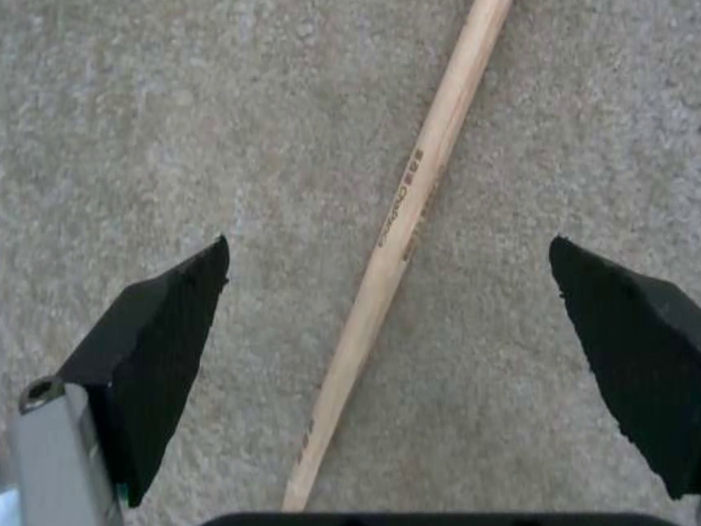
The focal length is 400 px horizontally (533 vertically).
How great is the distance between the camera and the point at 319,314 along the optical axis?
0.535 ft

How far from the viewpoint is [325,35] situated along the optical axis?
0.148 metres

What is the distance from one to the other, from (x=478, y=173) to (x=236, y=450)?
0.137 meters

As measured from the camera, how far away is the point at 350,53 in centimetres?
14.7

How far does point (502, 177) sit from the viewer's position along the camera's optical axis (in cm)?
15.1

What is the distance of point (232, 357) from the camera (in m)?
0.171

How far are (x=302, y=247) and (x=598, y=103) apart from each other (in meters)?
0.119

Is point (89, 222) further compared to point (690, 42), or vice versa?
point (89, 222)

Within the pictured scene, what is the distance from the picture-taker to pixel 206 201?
0.164 metres

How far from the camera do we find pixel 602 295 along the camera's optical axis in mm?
100

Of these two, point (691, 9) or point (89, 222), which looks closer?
point (691, 9)

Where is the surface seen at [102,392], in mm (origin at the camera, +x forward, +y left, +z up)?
(70, 43, -17)

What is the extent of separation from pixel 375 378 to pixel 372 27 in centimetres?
10.5

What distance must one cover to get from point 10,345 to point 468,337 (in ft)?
0.689

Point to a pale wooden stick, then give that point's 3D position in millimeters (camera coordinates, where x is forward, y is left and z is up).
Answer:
(407,207), at (141, -20, 15)

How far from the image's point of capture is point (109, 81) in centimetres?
16.3

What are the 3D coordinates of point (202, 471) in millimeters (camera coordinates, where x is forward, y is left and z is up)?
(182, 67, -71)
